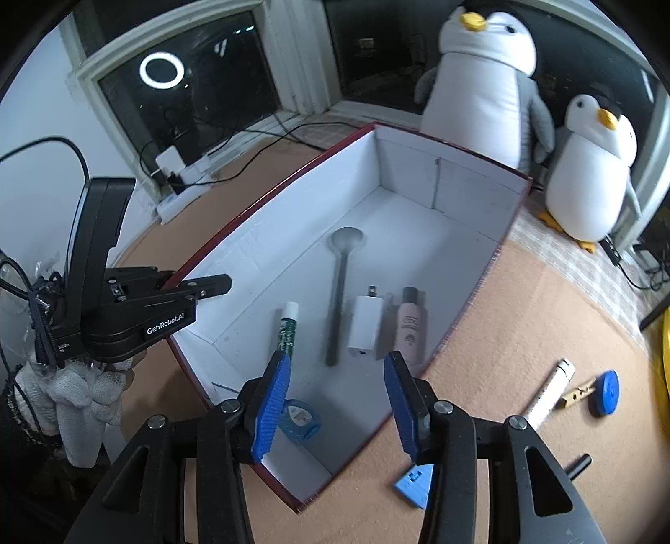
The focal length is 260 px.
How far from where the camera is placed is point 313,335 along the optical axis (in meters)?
0.246

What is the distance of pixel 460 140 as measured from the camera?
10.35 inches

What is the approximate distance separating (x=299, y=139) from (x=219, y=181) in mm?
185

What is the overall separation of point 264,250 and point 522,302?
27.6 centimetres

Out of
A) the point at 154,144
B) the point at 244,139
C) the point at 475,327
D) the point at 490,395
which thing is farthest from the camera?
the point at 244,139

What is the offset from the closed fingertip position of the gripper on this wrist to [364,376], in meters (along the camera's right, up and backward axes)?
(0.024, -0.039, -0.089)

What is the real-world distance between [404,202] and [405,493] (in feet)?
1.065

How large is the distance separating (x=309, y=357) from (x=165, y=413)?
0.187 metres

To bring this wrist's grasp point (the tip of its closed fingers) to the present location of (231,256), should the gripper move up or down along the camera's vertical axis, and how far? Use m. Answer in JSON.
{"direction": "up", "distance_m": 0.068}

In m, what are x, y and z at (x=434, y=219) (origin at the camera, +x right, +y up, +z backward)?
(0.122, 0.089, -0.296)

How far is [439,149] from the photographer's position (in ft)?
0.748

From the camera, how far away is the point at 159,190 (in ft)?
1.367

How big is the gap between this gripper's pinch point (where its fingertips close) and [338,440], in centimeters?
11.0

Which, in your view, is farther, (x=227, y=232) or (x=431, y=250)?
(x=431, y=250)

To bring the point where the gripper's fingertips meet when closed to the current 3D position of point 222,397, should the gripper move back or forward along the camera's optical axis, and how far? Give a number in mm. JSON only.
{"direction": "forward", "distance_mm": 19}

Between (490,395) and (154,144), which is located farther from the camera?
(154,144)

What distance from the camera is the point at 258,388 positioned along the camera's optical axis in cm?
8.9

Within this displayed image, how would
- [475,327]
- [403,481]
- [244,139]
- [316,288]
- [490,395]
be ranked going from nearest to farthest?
[403,481]
[490,395]
[475,327]
[316,288]
[244,139]

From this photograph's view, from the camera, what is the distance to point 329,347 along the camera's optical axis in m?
0.236

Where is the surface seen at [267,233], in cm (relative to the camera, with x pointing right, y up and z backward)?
(-6.6, 5.5, -23.9)

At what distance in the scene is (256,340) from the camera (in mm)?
252

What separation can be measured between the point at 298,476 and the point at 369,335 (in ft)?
0.388

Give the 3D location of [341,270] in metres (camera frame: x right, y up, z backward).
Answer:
(0.006, 0.023, -0.278)

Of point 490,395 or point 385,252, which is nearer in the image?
point 490,395

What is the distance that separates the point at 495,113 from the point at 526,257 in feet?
0.593

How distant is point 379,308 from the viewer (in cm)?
21.2

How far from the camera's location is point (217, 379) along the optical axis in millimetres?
173
